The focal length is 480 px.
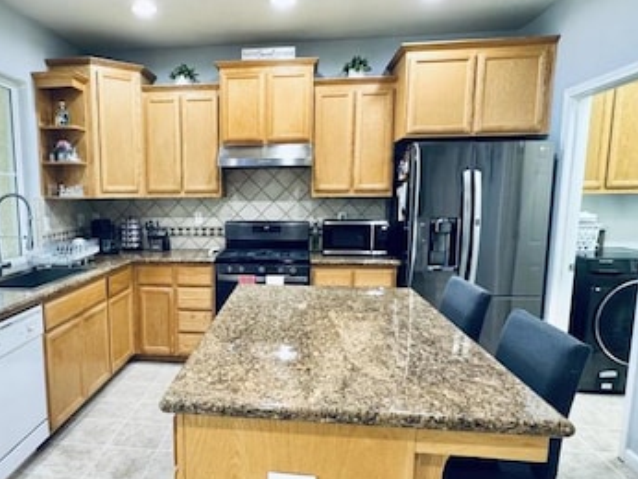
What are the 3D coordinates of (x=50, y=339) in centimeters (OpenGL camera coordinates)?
(-147, -55, -239)

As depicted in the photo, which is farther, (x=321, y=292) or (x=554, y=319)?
(x=554, y=319)

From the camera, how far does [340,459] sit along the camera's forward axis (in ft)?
3.81

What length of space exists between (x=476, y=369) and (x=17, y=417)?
6.70ft

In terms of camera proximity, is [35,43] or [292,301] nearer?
[292,301]

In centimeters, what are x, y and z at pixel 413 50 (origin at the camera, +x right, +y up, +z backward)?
(62, 133, -370)

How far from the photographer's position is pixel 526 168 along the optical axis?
3560 millimetres

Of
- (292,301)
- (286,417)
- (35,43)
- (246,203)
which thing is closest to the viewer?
(286,417)

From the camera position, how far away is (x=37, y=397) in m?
2.26

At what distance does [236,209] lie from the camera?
14.1ft

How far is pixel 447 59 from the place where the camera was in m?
3.72

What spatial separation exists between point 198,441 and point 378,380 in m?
0.49

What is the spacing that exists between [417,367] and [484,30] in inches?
140

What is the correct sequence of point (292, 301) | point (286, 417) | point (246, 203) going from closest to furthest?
point (286, 417)
point (292, 301)
point (246, 203)

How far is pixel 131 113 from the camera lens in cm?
380

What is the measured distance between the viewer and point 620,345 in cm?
365

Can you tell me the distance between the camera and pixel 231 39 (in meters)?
4.08

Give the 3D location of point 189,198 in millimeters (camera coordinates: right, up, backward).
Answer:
(-1182, 360, -4183)

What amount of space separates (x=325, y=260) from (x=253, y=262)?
56 cm

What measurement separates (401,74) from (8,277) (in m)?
3.11

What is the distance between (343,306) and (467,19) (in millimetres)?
2762

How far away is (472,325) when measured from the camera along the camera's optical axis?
213cm

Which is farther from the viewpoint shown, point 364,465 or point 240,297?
point 240,297
